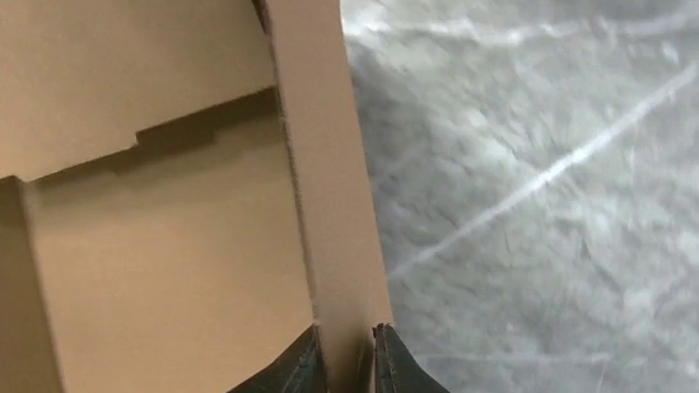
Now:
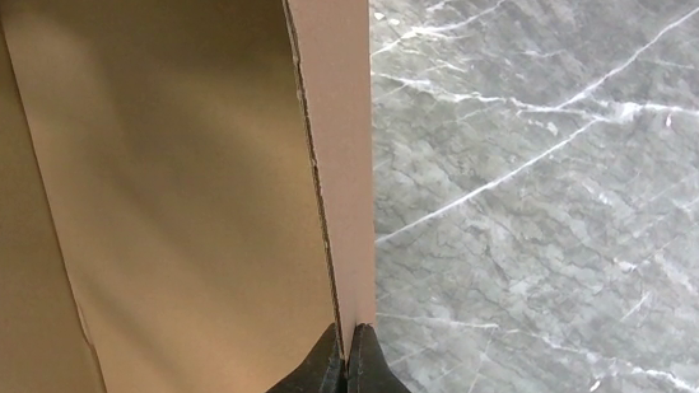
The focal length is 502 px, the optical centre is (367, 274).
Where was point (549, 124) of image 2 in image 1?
[664, 47]
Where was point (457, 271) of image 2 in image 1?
[542, 286]
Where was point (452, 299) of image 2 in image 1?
[538, 325]
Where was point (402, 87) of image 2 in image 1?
[432, 38]
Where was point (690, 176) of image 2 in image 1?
out of view
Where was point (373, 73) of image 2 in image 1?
[388, 27]
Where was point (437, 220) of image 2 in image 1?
[503, 218]
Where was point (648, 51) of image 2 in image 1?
out of view
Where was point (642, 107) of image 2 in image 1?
out of view
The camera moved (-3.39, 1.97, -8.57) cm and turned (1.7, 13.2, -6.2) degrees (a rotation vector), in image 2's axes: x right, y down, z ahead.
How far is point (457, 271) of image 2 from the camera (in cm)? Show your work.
Same point in image 1: (542, 286)
Lens distortion: small
With the camera's turn undone = (542, 286) rotated by (-1.7, -13.2, 6.2) degrees = (417, 312)
Parallax in y = 312 - 271 = 41 px
Pixels from centre = 312 - 274 = 38 px
Depth = (focal length * move down - pixels from centre * move ahead) / parallax = (502 * 1.97 - 38 * (-8.57)) / 41 = (988.94 - (-325.66)) / 41 = 1314.6 / 41 = 32.1 cm
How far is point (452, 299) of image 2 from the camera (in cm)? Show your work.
Same point in image 1: (538, 325)
Lens distortion: small
With the camera's turn undone = (538, 325) rotated by (-1.7, -13.2, 6.2) degrees = (410, 349)
Parallax in y = 349 - 299 = 50 px
Pixels from centre = 349 - 274 = 75 px
Depth = (focal length * move down - pixels from centre * move ahead) / parallax = (502 * 1.97 - 75 * (-8.57)) / 50 = (988.94 - (-642.75)) / 50 = 1631.69 / 50 = 32.6 cm
